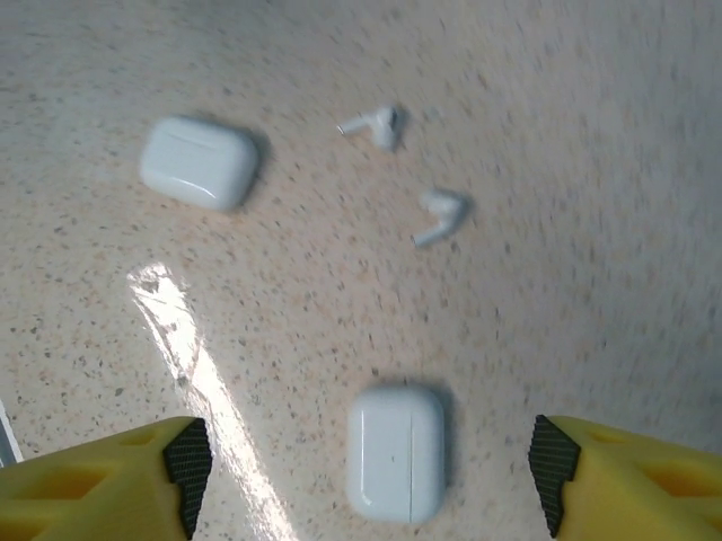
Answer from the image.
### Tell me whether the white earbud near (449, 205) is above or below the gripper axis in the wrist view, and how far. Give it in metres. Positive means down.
-0.008

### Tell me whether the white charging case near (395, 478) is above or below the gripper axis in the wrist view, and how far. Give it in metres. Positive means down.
+0.093

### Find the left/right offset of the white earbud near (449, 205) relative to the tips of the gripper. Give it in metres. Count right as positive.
+0.040

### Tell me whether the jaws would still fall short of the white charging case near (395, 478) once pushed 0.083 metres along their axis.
No

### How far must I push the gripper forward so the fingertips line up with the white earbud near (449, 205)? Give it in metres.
0.138

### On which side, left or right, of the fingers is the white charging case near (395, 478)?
right

